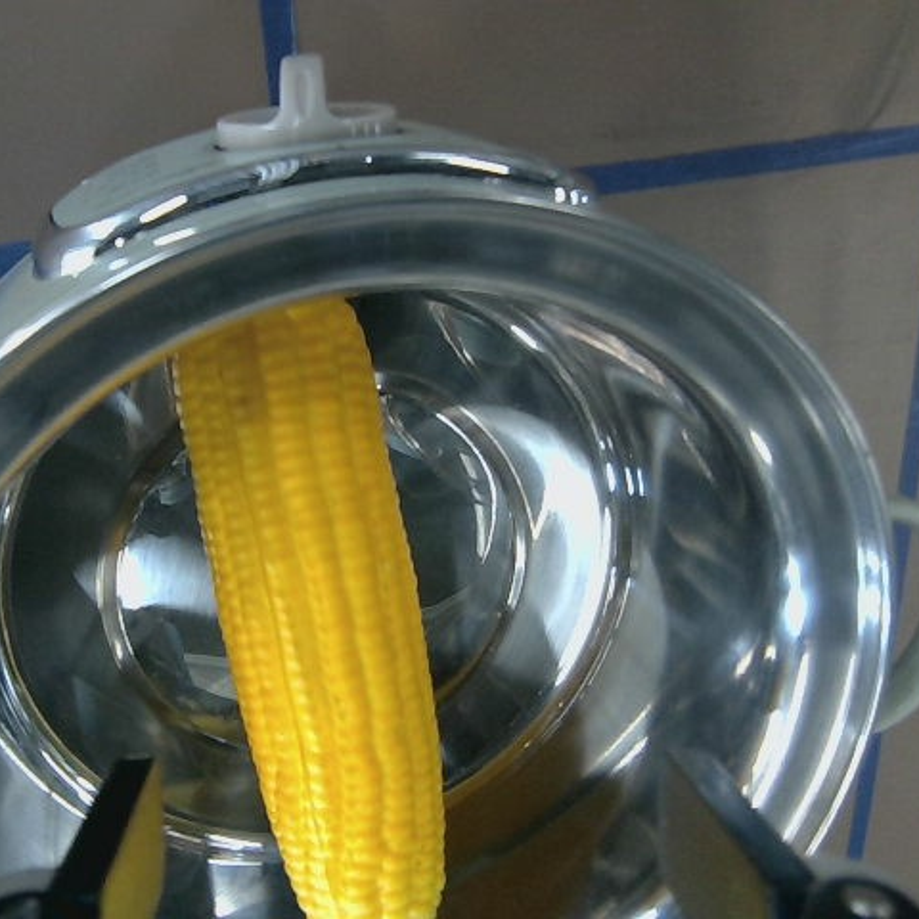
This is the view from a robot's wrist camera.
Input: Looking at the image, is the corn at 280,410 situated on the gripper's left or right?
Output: Left.
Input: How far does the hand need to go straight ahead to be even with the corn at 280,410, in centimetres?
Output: 4.0 cm.
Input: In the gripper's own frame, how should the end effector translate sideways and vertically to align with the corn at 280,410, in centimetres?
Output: Left: 2.4 cm, then up: 6.5 cm.
